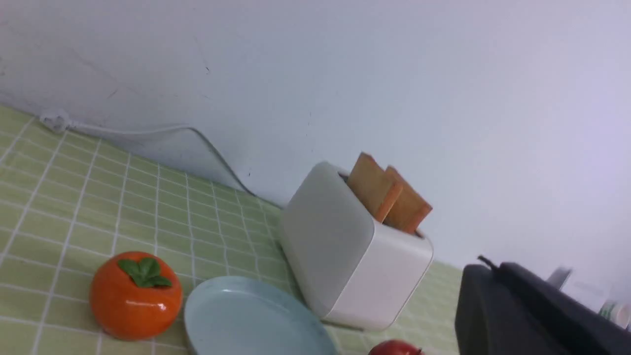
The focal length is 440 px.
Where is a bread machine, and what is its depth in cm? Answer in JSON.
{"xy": [345, 246], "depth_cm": 56.5}
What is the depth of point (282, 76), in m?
0.795
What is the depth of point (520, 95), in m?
0.955
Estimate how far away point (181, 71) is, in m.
0.746
